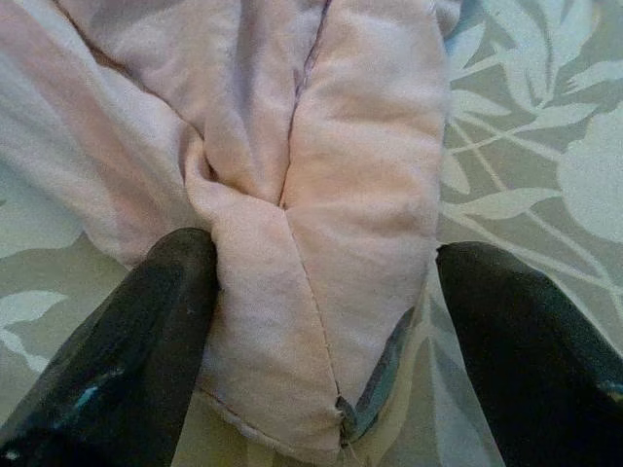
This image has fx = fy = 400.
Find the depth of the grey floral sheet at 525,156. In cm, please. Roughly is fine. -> about 13 cm
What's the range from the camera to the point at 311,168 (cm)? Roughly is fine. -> about 10 cm
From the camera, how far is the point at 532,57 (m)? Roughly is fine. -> about 0.14 m
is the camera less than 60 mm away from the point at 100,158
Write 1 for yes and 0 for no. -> 0
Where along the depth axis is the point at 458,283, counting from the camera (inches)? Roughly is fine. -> about 3 in
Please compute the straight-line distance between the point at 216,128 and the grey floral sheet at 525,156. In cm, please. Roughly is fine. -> about 10 cm
